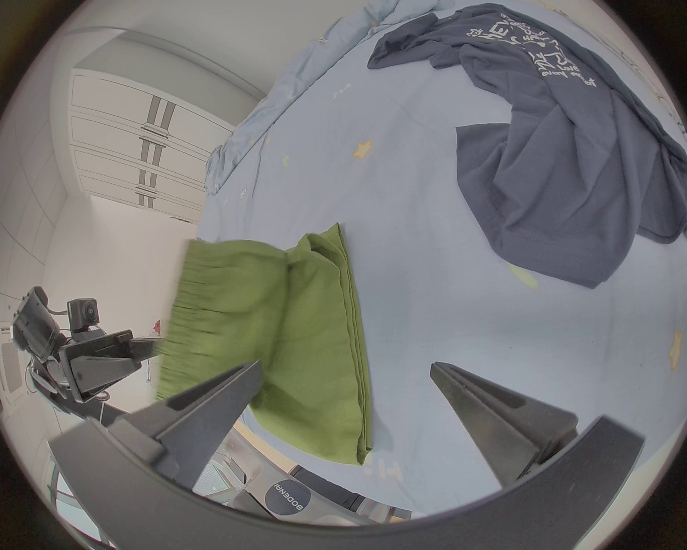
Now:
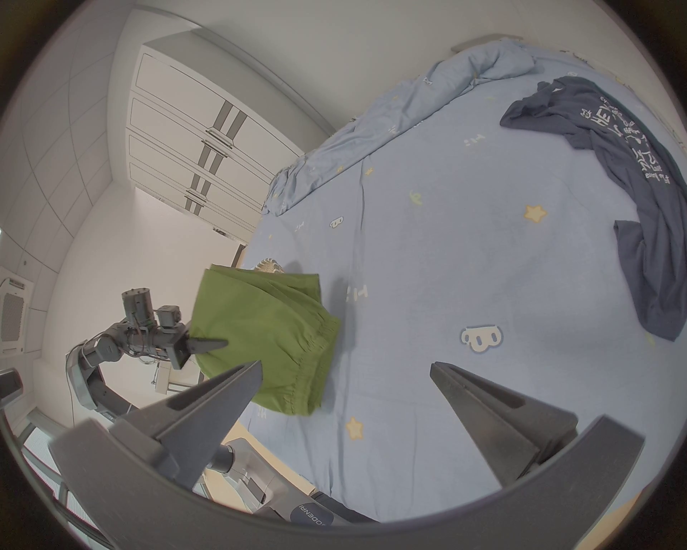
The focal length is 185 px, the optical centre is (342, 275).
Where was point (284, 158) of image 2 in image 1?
[219, 135]
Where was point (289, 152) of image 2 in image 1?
[221, 129]
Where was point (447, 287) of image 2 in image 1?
[286, 236]
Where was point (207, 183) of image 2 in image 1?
[153, 175]
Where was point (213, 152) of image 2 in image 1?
[152, 145]
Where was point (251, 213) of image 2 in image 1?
[200, 194]
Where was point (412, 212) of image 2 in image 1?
[280, 174]
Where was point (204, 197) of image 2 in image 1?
[154, 189]
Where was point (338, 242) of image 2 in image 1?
[240, 212]
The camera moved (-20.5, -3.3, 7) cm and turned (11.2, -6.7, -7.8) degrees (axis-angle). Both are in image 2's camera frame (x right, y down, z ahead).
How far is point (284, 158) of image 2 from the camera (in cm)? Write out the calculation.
In image 1: (219, 135)
Lens distortion: too large to triangulate
Depth by eye ≈ 117.2 cm
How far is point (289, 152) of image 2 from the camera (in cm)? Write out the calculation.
In image 1: (221, 129)
Lens distortion: too large to triangulate
Depth by eye ≈ 112.7 cm
